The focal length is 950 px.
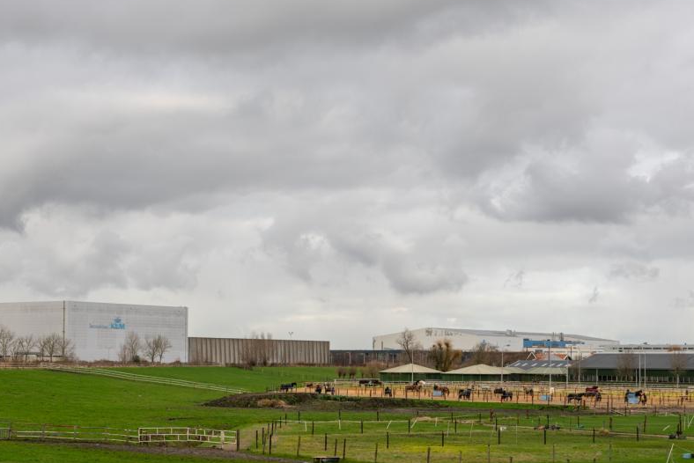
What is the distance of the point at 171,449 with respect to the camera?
194 ft

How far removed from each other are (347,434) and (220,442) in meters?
12.2

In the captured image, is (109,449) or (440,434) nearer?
(109,449)

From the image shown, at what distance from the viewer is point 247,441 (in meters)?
67.7

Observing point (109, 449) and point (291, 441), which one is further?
point (291, 441)

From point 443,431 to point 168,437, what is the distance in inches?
814

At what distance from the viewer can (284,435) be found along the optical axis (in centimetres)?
7309

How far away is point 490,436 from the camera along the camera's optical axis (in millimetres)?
71052

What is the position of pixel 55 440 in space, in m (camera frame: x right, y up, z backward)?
(-19.34, -13.89, -62.01)

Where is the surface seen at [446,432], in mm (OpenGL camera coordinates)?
(7664, -15637, -73800)

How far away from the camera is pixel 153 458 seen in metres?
52.9

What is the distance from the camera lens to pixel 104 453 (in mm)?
54170

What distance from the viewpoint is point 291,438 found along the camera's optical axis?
6987cm

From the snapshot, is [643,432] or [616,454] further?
[643,432]

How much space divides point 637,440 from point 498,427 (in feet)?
39.7

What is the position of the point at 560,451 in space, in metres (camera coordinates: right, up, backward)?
(13.47, -13.97, -60.45)

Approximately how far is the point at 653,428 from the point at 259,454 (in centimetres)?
3795

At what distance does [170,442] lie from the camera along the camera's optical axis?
207 ft

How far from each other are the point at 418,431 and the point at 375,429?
13.5ft

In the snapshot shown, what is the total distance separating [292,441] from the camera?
67.8 meters

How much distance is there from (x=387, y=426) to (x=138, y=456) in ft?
95.3
